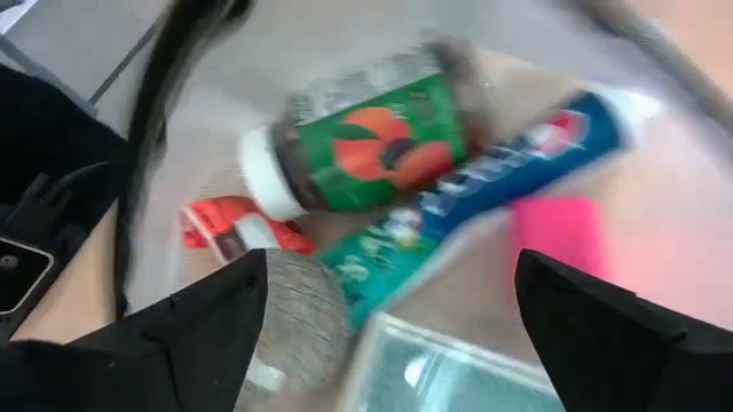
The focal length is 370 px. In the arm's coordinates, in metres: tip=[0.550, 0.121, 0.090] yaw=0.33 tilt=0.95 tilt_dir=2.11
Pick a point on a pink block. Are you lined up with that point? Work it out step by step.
Pink block: at (559, 239)
Going straight down, the gripper lands at: (435, 335)
Offset right in the picture ≈ 0.061 m
Offset up in the picture ≈ 0.034 m
Picture right, in the arm's axes = (cos(yaw), sin(yaw)) = (cos(0.33), sin(0.33)) = (0.946, 0.324)
Picture up, in the arm's axes = (-sin(yaw), cos(yaw)) = (-0.324, 0.946)
Move = offset right * picture right + offset up * picture up = 0.061 * (0.946, 0.324) + 0.034 * (-0.324, 0.946) = (0.047, 0.052) m
Goal = tip + move = (0.550, 0.121) + (0.047, 0.052) = (0.597, 0.173) m
Length of the move = sqrt(0.047^2 + 0.052^2) = 0.070 m
Lined up (within 0.02 m)? 0.070 >= 0.02, so no
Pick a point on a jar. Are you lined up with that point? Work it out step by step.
Jar: at (367, 144)
Going straight down, the gripper lands at: (435, 335)
Offset right in the picture ≈ -0.018 m
Offset up in the picture ≈ 0.076 m
Picture right, in the arm's axes = (cos(yaw), sin(yaw)) = (cos(0.33), sin(0.33)) = (0.946, 0.324)
Picture up, in the arm's axes = (-sin(yaw), cos(yaw)) = (-0.324, 0.946)
Move = offset right * picture right + offset up * picture up = -0.018 * (0.946, 0.324) + 0.076 * (-0.324, 0.946) = (-0.042, 0.066) m
Goal = tip + move = (0.550, 0.121) + (-0.042, 0.066) = (0.508, 0.187) m
Length of the move = sqrt((-0.042)^2 + 0.066^2) = 0.078 m
Lined up (within 0.02 m)? 0.078 >= 0.02, so no
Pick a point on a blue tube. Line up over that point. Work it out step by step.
Blue tube: at (503, 166)
Going straight down, the gripper lands at: (435, 335)
Offset right in the picture ≈ 0.042 m
Offset up in the picture ≈ 0.067 m
Picture right, in the arm's axes = (cos(yaw), sin(yaw)) = (cos(0.33), sin(0.33)) = (0.946, 0.324)
Picture up, in the arm's axes = (-sin(yaw), cos(yaw)) = (-0.324, 0.946)
Move = offset right * picture right + offset up * picture up = 0.042 * (0.946, 0.324) + 0.067 * (-0.324, 0.946) = (0.018, 0.077) m
Goal = tip + move = (0.550, 0.121) + (0.018, 0.077) = (0.568, 0.198) m
Length of the move = sqrt(0.018^2 + 0.077^2) = 0.079 m
Already lined up (within 0.02 m)? 0.079 >= 0.02, so no
